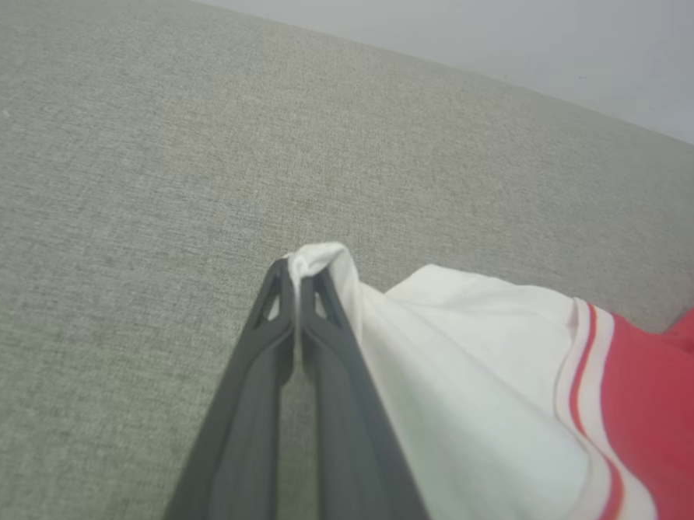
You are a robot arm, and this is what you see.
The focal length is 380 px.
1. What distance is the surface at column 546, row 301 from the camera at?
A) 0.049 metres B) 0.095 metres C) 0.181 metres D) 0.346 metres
C) 0.181 metres
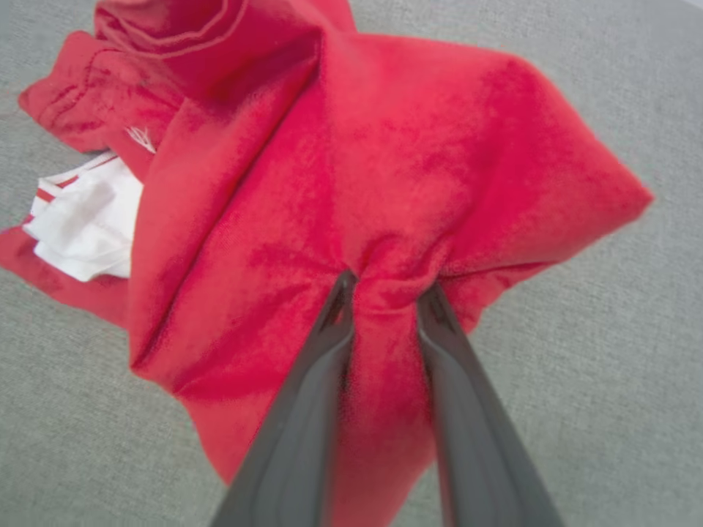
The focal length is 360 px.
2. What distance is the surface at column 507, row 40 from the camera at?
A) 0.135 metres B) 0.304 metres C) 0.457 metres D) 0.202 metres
D) 0.202 metres
